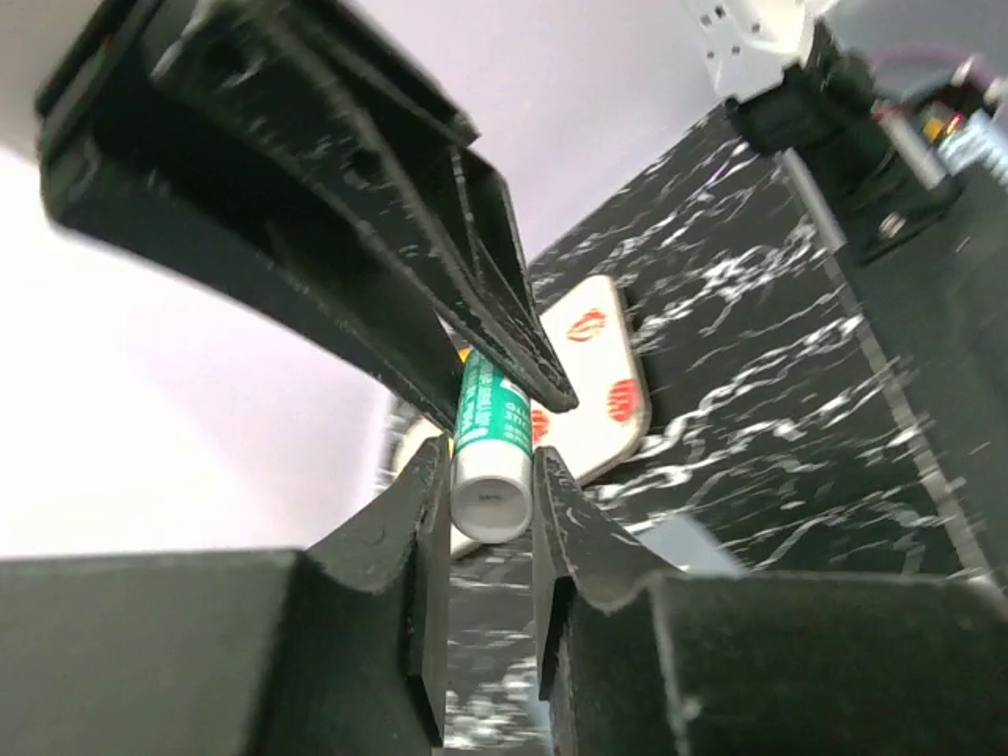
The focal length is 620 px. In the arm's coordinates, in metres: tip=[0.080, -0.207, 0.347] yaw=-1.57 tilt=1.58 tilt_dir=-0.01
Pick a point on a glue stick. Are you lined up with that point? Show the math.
Glue stick: at (492, 468)
Where the gripper would land, going straight down: (958, 712)
Offset right in the image: about 0.011 m (measured parallel to the ground, though from here the point appears left of the landing spot)
Offset up in the image: about -0.012 m (measured parallel to the ground, though from here the point appears above the landing spot)
Image right, in the arm's axes = (cos(yaw), sin(yaw)) = (cos(-1.57), sin(-1.57)) = (0.001, -1.000)
Image up, in the arm's axes = (-sin(yaw), cos(yaw)) = (1.000, 0.001)
Move = offset right * image right + offset up * image up = 0.011 * (0.001, -1.000) + (-0.012) * (1.000, 0.001) = (-0.012, -0.011) m
New position = tip + move = (0.080, -0.207) + (-0.012, -0.011) = (0.068, -0.218) m
Distance to move = sqrt((-0.012)^2 + (-0.011)^2) = 0.016 m
Lined up (within 0.02 m)? 0.016 < 0.02, so yes
